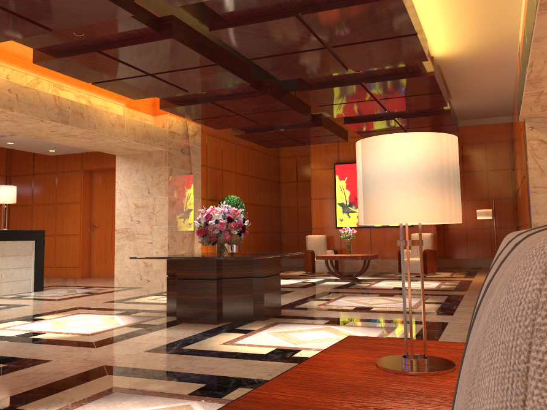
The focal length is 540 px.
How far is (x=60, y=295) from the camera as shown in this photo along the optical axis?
955cm

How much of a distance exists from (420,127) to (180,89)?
5.81 meters

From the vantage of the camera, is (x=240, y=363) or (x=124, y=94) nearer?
(x=240, y=363)

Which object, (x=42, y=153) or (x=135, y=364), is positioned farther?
(x=42, y=153)

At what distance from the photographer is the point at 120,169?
1150 centimetres

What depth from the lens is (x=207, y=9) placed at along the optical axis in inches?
298

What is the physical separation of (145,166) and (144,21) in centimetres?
544

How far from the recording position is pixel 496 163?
49.4ft

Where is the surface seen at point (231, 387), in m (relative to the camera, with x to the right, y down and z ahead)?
(-0.27, 1.17, 3.55)

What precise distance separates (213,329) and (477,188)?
11.5 metres

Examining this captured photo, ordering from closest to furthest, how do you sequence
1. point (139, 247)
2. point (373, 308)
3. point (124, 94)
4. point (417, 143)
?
point (417, 143) → point (373, 308) → point (124, 94) → point (139, 247)

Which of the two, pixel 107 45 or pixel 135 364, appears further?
pixel 107 45

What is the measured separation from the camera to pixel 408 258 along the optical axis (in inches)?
69.6

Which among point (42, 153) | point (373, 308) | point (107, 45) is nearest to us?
point (107, 45)

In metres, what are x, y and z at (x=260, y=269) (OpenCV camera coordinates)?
(-0.15, 0.75, 6.33)

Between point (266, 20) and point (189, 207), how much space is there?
21.4 feet

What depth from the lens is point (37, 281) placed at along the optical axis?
10.3 meters

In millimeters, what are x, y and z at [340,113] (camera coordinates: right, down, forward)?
(1281, -1758, 10336)

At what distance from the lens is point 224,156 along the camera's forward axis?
14.0 metres

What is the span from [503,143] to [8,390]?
14.3 meters

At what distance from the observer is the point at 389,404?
1.39 metres

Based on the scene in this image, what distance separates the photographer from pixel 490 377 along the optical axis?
0.88ft

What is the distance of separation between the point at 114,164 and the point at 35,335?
8.06 m
